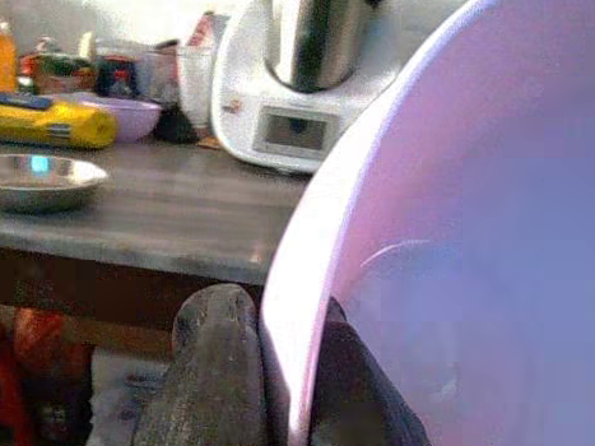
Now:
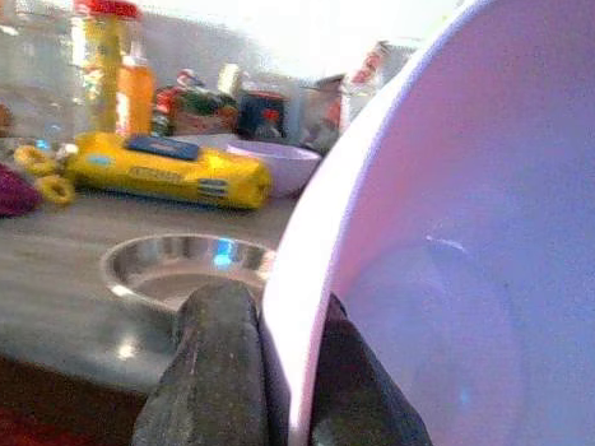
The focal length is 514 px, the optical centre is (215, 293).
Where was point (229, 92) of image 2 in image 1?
[86, 56]
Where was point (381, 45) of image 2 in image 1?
[209, 14]
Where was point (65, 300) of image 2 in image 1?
out of view
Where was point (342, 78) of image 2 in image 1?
[177, 42]
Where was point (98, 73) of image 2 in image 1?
out of view
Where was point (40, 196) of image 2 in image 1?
out of view
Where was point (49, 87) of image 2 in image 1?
out of view
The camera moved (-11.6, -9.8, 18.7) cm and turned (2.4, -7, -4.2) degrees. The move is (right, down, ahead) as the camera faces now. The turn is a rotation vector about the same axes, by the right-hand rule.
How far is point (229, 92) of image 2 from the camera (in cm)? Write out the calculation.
Same point in image 1: (86, 56)
Lens distortion: small
Without the rotation = (86, 56) rotated by (-2.4, 7, 4.2) degrees = (169, 80)
Shift in x = 169 - 229 = -60 px
Pixels from centre = 169 - 215 = -46 px
Depth = (focal length * move right - pixels from centre * move ahead) / shift = (514 * (-11.6) - (-46) * 18.7) / (-60) = (-5962.4 - (-860.2)) / (-60) = -5102.2 / (-60) = 85.0 cm
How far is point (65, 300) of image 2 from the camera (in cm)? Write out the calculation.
Same point in image 1: out of view, so can't triangulate
Estimated depth ≈ 34.9 cm
